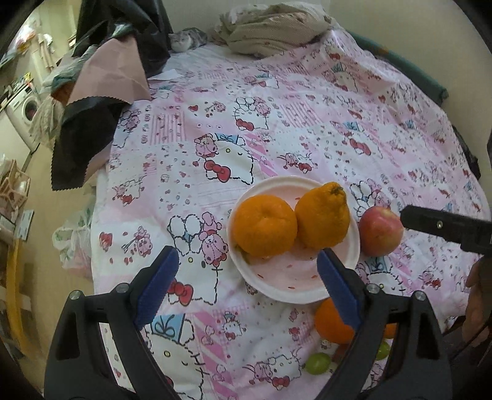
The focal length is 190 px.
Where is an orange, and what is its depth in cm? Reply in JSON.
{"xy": [265, 222], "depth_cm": 21.4}
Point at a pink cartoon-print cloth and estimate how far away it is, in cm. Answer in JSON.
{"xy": [323, 111], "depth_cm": 44.2}
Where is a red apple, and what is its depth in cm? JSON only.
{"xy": [380, 227], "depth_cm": 22.4}
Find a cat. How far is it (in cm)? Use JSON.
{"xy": [188, 41], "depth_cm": 80.0}
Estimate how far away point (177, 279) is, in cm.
22.7
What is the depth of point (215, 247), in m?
0.253
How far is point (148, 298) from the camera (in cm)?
6.9
